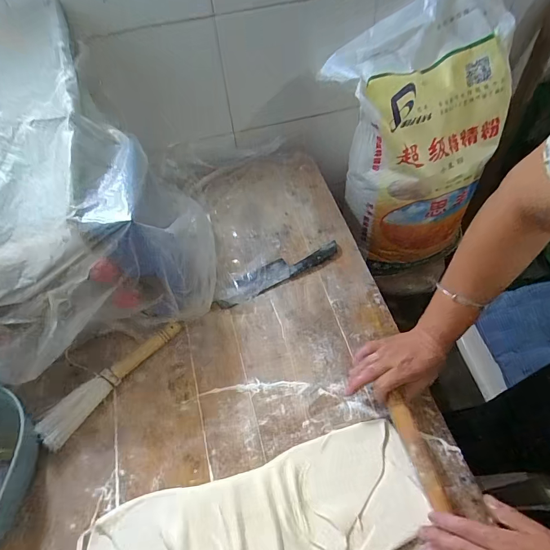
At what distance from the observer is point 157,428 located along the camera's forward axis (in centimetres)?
55.6

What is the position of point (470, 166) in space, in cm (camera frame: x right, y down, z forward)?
(43.7, -24.3, 81.0)

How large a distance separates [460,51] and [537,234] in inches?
21.56

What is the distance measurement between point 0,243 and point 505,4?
1.03 meters

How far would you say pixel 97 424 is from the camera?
0.56 m

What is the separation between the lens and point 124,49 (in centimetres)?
78.6

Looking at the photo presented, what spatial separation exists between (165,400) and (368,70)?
2.362 ft

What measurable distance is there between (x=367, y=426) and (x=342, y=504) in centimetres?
10.6

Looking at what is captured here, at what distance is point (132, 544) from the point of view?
46.1 cm

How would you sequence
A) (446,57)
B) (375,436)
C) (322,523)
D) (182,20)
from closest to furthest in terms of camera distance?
(322,523), (375,436), (182,20), (446,57)

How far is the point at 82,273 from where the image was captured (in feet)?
1.55

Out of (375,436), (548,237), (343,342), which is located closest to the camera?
(548,237)

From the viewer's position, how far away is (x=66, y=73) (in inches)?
21.40

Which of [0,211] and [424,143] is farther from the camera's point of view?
[424,143]

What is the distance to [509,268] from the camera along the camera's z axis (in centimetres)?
43.8

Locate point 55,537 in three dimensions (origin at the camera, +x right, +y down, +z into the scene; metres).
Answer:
(-0.292, 0.350, 0.483)

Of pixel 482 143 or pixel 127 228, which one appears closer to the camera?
pixel 127 228

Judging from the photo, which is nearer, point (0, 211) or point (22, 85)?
point (0, 211)

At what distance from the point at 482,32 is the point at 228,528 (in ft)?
3.33

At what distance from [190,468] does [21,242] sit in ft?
1.28

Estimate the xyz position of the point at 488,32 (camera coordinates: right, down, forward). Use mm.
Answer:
(452, -512, 765)

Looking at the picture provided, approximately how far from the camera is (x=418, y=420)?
53.5 cm

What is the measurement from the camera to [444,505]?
0.43m
